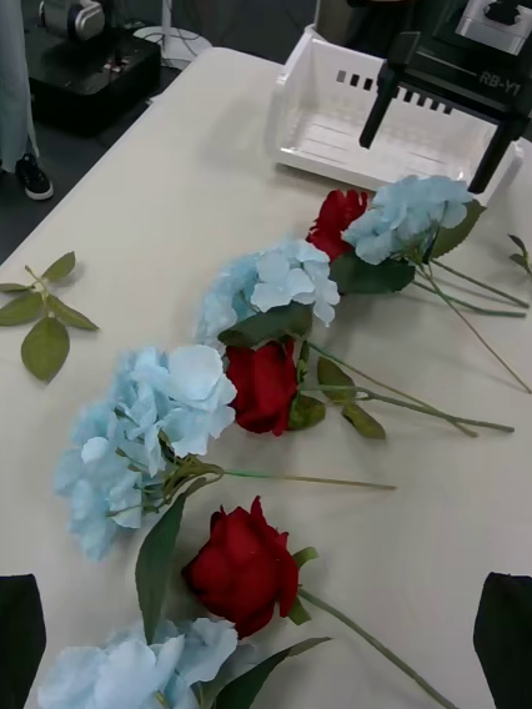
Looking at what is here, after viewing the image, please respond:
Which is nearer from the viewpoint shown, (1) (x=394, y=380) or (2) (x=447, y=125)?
(1) (x=394, y=380)

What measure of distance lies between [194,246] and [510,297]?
0.431 metres

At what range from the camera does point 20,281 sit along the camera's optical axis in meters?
0.518

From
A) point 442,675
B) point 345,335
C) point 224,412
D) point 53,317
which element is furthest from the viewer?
point 345,335

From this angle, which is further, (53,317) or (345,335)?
(345,335)

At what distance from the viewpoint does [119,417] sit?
0.322m

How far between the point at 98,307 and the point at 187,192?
24.6 cm

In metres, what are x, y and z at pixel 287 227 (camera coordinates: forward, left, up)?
(0.669, -0.030, 0.174)

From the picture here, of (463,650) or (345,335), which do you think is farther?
(345,335)

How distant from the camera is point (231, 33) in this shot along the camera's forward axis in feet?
9.338

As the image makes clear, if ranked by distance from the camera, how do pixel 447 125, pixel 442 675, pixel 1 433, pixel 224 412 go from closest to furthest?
pixel 224 412 < pixel 442 675 < pixel 1 433 < pixel 447 125

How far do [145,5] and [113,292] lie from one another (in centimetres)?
306.5

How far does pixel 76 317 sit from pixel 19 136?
1.484 m

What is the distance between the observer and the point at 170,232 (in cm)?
61.6

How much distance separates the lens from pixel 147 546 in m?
0.350

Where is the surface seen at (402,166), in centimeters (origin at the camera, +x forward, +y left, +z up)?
(82.0, -23.0, 31.8)

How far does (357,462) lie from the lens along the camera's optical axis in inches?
18.25

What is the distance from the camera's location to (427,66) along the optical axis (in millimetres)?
367

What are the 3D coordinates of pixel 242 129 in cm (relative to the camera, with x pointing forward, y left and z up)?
(81.8, 3.9, 38.1)

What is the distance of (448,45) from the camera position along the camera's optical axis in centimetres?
36.0

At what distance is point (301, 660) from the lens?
1.157 ft

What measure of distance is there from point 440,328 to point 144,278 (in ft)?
1.179
